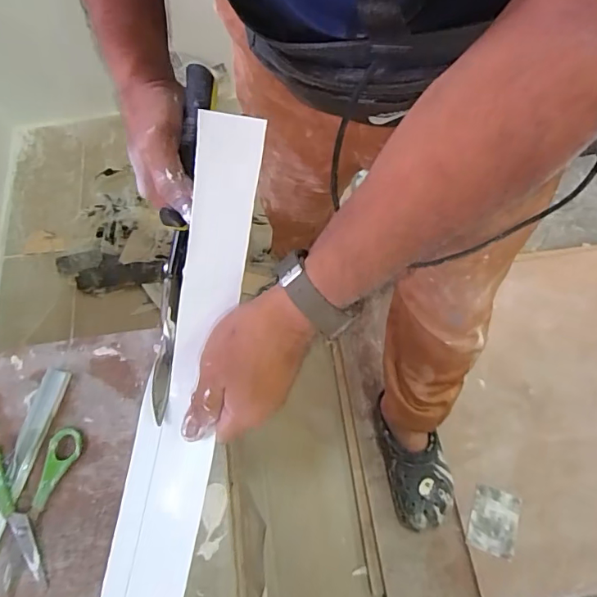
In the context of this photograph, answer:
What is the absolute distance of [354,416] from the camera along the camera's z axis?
98.9 centimetres

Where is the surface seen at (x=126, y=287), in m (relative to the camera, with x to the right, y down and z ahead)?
(-0.397, -0.028, 1.114)

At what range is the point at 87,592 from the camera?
15.33 inches

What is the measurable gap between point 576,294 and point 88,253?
110.4 centimetres

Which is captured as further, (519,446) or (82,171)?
(82,171)

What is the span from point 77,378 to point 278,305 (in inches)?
10.07

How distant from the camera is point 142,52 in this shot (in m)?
0.318

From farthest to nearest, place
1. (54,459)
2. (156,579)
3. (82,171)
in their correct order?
(82,171) > (54,459) > (156,579)

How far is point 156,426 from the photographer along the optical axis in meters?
0.349

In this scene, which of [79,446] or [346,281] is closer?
[346,281]

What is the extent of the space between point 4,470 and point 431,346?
1.733 ft

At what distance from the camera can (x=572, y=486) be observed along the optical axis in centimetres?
91.6

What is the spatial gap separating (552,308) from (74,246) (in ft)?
3.591

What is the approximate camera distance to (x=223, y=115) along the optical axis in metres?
0.291

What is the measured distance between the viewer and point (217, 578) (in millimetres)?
390

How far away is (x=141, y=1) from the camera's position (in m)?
0.315

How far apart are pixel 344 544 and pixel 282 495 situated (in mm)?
139

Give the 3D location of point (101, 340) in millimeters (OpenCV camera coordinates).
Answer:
(-189, 39, 466)

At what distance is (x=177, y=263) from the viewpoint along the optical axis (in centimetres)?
33.4

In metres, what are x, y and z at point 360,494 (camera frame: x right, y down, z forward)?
(0.114, 0.360, 0.944)

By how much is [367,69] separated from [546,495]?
84.8cm

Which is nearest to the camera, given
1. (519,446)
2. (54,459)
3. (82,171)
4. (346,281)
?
(346,281)

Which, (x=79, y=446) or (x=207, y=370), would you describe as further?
(x=79, y=446)
